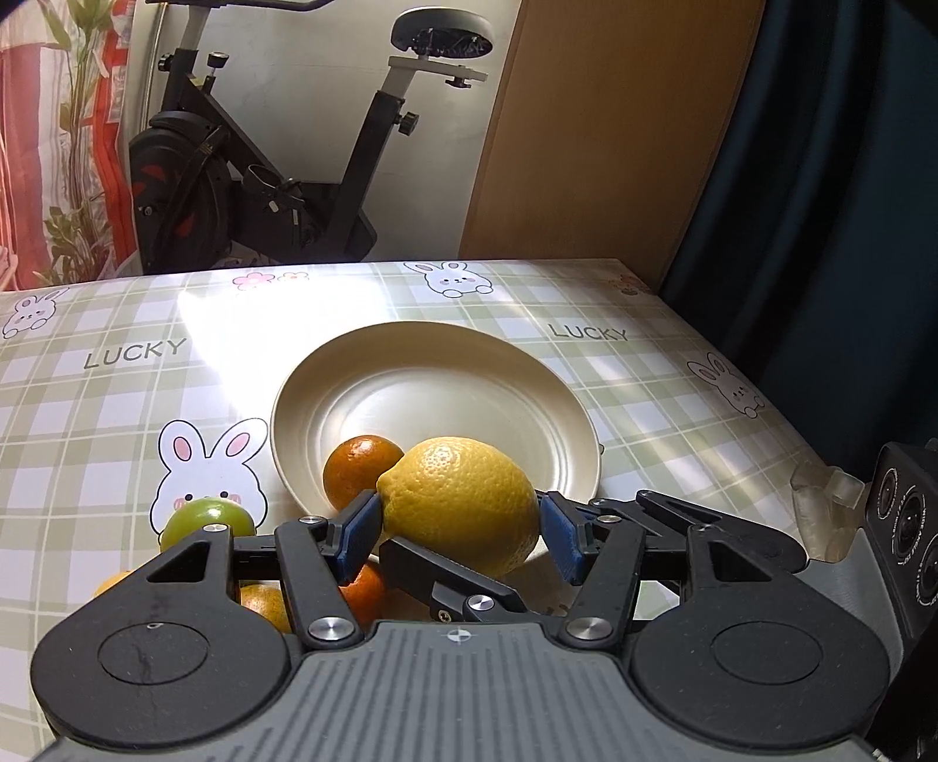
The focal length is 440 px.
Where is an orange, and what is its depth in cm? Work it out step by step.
Location: (353, 469)
Endpoints: (323, 487), (394, 444)
Span in the image = sqrt((394 - 323)^2 + (487 - 444)^2) = 83 px
Physical span: about 4.0 cm
Depth = focal length * physical span / span in the image = 440 * 4.0 / 83 = 21.2 cm
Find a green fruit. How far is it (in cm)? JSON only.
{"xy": [203, 512], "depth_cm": 15.9}
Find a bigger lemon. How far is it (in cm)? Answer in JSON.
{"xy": [454, 496], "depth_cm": 13.6}
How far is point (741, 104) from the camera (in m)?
0.40
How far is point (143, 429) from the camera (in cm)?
22.5
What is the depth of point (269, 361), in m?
0.29
